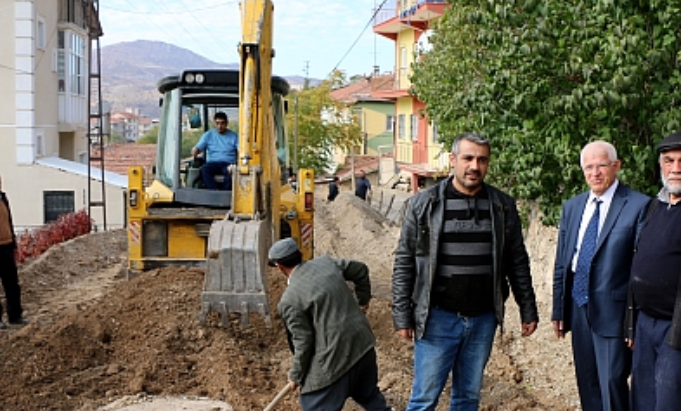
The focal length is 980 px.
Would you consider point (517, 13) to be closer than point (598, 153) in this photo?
No

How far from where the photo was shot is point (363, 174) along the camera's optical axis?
138 feet

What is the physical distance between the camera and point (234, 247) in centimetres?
911

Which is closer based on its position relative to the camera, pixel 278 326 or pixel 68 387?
pixel 68 387

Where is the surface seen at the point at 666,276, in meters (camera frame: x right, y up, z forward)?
(1.62, -0.35, 4.77)

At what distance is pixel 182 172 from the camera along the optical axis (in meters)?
13.1

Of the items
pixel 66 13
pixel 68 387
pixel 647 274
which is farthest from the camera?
pixel 66 13

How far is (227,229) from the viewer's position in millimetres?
9415

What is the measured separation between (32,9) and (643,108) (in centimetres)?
2012

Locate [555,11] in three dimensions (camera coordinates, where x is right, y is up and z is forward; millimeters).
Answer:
(1922, 1733, 8736)

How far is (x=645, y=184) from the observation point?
8658 millimetres

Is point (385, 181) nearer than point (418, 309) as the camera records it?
No

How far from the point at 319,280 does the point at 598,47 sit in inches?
146

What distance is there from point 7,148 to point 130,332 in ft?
56.5

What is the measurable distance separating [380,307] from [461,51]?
15.4 feet

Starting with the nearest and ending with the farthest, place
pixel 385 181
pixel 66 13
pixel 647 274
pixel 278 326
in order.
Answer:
pixel 647 274 < pixel 278 326 < pixel 66 13 < pixel 385 181

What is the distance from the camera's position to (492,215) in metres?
5.30

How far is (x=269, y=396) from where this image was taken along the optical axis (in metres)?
7.95

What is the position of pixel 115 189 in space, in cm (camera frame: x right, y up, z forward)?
(-613, 41, 2695)

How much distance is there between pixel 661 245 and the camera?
482cm

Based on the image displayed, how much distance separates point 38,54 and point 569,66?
20.2 metres

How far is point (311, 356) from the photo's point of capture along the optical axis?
21.0 ft

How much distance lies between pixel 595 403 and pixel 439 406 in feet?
7.07
